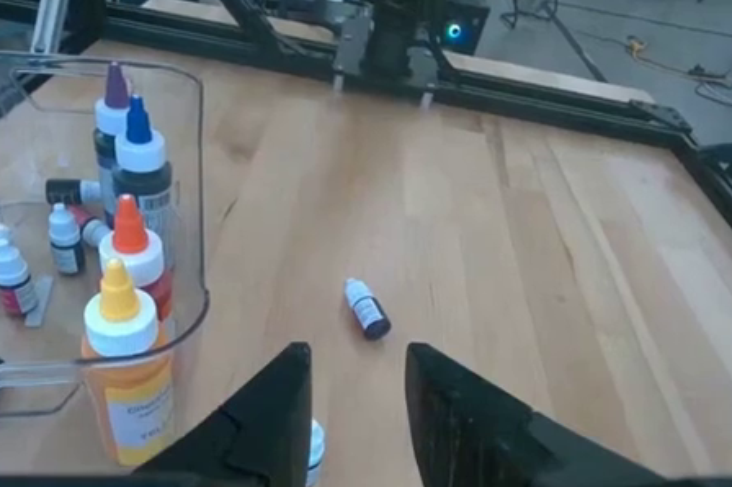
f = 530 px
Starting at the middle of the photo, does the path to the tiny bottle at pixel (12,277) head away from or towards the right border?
Away from.

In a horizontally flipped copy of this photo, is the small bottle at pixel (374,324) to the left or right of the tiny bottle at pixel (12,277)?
Left.

